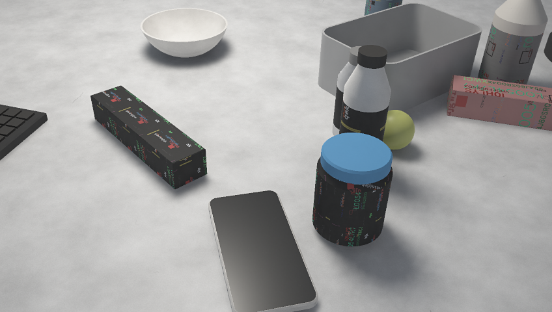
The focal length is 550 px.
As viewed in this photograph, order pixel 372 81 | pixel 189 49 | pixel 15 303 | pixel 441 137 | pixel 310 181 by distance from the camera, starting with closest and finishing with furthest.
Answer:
pixel 15 303 < pixel 372 81 < pixel 310 181 < pixel 441 137 < pixel 189 49

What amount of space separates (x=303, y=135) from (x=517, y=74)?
1.064 ft

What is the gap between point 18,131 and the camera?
666 millimetres

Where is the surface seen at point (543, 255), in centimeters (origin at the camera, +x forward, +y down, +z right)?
(53.9, 9.8, 26.3)

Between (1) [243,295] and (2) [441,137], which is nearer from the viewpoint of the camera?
(1) [243,295]

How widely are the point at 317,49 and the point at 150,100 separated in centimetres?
30.3

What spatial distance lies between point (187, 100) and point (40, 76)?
0.23 metres

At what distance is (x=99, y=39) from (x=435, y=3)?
0.65 m

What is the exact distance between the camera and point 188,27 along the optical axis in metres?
0.93

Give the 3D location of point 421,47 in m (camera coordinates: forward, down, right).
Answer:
(0.897, -0.177, 0.238)

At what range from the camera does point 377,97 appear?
0.57 meters

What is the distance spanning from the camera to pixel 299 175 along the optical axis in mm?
634

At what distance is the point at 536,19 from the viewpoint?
72.8cm

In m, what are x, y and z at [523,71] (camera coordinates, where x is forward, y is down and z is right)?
(0.770, -0.118, 0.348)

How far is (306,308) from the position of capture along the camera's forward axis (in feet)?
1.56

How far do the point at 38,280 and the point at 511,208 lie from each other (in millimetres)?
485

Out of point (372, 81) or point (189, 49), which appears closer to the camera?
point (372, 81)

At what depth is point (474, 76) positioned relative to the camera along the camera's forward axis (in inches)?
33.33

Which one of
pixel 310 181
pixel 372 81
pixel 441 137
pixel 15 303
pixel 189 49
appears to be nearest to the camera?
pixel 15 303

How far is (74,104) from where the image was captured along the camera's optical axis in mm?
749

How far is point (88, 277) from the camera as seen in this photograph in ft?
1.65

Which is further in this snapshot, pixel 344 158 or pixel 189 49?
pixel 189 49

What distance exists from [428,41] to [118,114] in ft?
1.66
